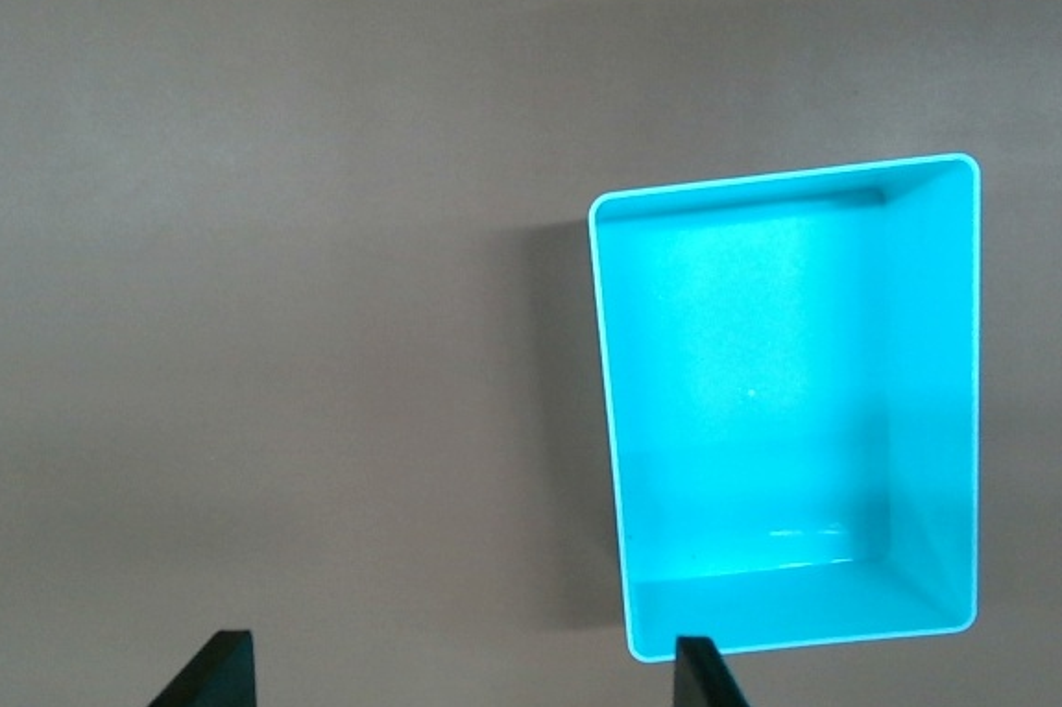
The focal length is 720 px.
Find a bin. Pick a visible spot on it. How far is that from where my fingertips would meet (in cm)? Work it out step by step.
Where the fingertips would meet: pixel (471, 648), depth ≈ 16.4 cm
Bin: pixel (791, 405), depth ≈ 55.8 cm
Forward = object depth - fingertip depth = 55.8 - 16.4 = 39.4 cm
Right of the fingertips ≈ 22.4 cm
Down from the fingertips ≈ -4.7 cm
Total distance = √(forward² + right² + down²) = √(39.4² + 22.4² + (-4.7)²) = 45.6 cm
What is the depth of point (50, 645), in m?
0.61
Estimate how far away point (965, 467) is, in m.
0.47
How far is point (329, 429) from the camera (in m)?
0.57
